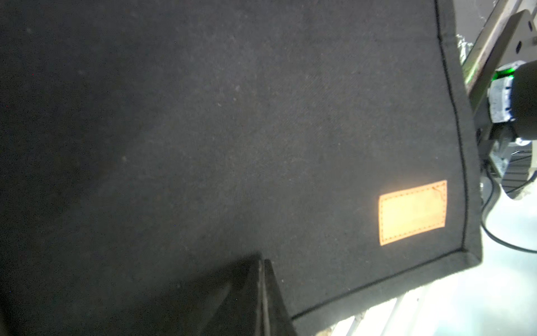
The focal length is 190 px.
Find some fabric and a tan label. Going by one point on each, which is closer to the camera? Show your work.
Fabric: at (211, 132), depth ≈ 8.2 cm
Tan label: at (411, 209), depth ≈ 11.6 cm
Compare the depths: 8.2 < 11.6
Answer: fabric
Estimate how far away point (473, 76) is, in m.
0.166
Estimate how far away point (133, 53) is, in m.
0.073
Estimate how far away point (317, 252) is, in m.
0.102
